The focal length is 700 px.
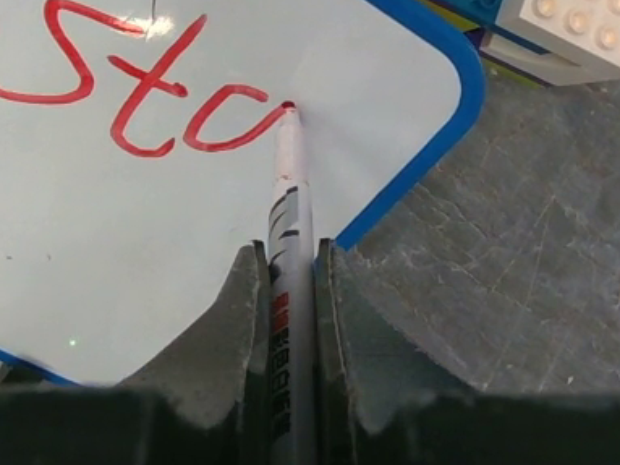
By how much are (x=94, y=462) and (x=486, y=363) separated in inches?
14.25

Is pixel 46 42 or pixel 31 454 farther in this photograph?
pixel 46 42

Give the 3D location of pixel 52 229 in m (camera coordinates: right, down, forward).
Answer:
(-0.084, -0.001, 0.227)

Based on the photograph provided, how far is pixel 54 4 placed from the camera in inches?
6.79

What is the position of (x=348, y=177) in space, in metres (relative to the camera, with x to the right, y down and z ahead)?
(0.011, -0.016, 0.200)

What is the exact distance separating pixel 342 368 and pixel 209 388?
1.6cm

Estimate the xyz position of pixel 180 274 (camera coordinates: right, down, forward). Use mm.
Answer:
(-43, 14, 236)

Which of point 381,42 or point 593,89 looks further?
point 593,89

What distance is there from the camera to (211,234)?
22.1 centimetres

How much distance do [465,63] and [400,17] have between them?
21 mm

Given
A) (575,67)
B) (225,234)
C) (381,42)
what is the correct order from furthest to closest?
(575,67), (225,234), (381,42)

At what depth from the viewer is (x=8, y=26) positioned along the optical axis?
0.18 m

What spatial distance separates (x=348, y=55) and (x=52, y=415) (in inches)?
5.96

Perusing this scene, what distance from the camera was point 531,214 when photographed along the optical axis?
0.37 metres

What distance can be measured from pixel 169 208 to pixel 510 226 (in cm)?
21.3

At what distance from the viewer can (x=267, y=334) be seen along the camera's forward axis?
99mm

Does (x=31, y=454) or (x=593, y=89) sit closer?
(x=31, y=454)

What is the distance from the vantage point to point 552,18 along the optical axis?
0.28 m

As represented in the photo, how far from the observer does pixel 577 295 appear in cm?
38.6

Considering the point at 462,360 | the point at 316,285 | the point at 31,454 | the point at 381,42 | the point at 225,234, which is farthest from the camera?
the point at 462,360

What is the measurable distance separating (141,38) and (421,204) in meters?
0.20

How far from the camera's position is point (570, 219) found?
1.245 feet

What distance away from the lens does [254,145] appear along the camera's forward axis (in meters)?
0.20
